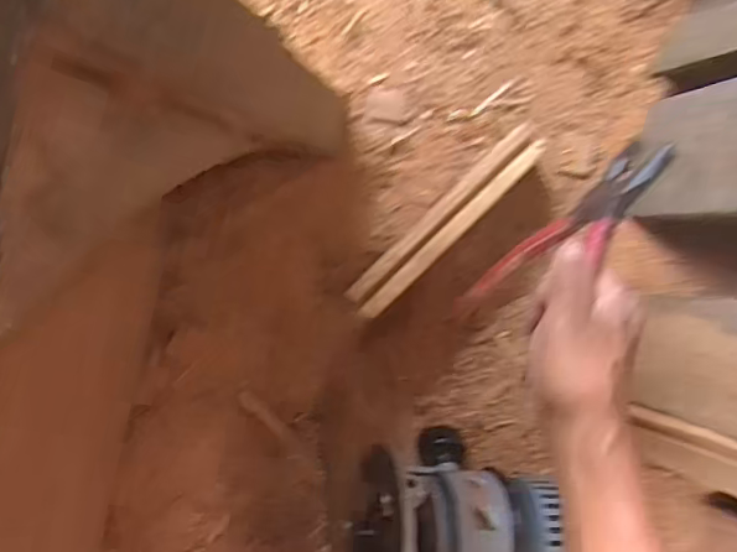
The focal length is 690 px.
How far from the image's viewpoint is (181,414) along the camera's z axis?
73.3 cm

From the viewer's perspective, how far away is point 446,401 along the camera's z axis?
2.428 ft

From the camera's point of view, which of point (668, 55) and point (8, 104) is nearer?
point (8, 104)

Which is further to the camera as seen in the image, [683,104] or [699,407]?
[683,104]

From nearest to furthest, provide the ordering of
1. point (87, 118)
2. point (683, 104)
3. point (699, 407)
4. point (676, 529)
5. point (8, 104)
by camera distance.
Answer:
point (8, 104), point (87, 118), point (699, 407), point (683, 104), point (676, 529)

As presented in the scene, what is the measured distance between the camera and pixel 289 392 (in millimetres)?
745

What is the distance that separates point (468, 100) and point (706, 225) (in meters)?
0.262

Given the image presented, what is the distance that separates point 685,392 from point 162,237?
509 millimetres

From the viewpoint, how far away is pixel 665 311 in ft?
1.978

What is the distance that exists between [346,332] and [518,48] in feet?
1.117

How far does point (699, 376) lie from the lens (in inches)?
21.37

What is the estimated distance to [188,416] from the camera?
28.99 inches

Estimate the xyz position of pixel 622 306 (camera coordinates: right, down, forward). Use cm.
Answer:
(15.3, 1.8, 40.9)

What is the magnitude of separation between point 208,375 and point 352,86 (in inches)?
13.25

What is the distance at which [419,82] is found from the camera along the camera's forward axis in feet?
2.295

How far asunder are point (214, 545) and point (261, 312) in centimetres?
26.2

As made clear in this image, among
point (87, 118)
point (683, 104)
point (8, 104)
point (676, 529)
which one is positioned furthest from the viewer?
point (676, 529)

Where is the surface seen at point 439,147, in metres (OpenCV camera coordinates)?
(0.073, -0.132, 0.711)

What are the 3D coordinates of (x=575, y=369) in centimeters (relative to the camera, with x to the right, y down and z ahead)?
(11.5, 5.2, 37.9)

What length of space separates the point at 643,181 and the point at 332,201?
13.46 inches

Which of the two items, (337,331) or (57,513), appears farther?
(337,331)

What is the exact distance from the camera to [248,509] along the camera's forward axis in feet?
2.529

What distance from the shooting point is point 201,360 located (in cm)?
73.6
